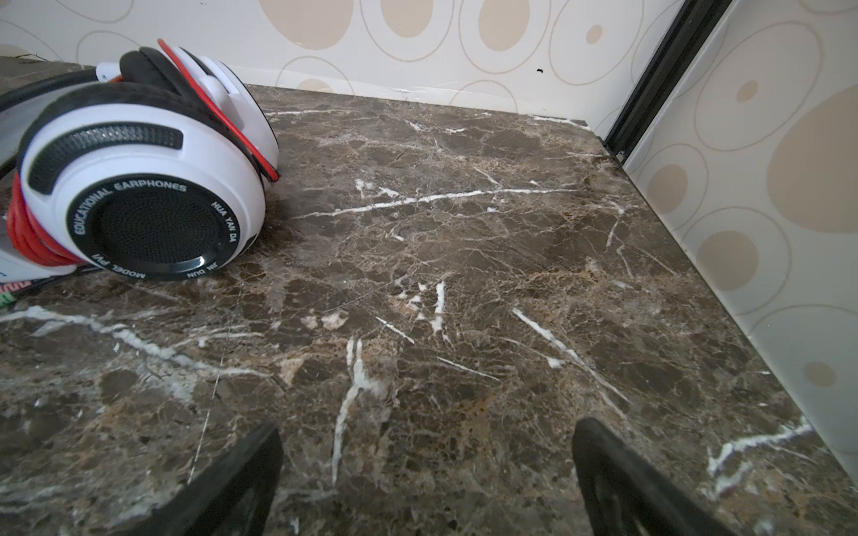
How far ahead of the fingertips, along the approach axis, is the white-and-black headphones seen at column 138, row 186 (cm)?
7.7
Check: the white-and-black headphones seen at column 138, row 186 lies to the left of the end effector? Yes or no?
Yes.
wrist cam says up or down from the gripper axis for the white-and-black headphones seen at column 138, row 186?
up
